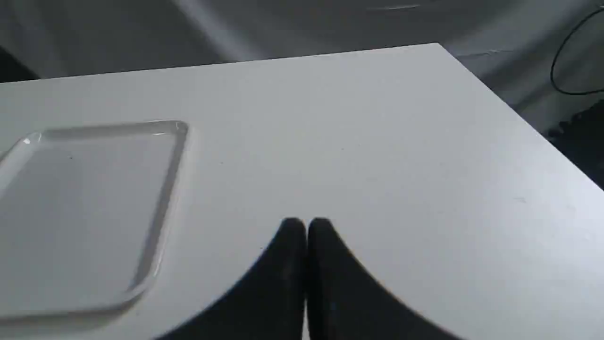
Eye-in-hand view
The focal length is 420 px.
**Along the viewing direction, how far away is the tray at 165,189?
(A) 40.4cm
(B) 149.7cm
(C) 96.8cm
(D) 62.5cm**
A

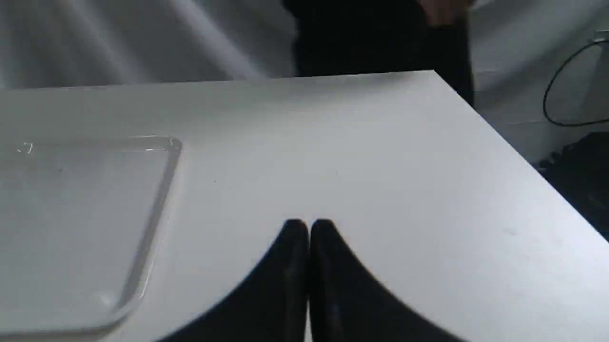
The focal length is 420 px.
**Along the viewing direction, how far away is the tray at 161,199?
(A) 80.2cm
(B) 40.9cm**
B

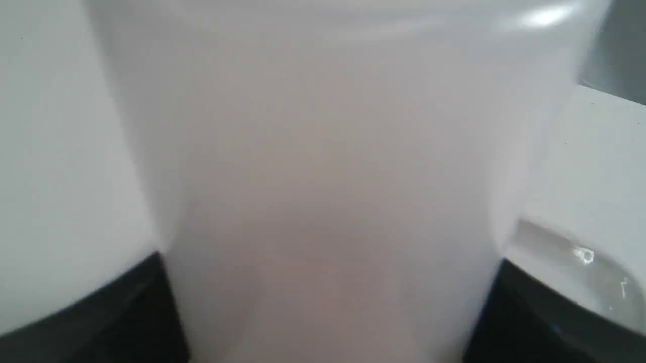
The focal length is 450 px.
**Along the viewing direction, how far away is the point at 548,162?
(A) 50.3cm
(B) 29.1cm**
B

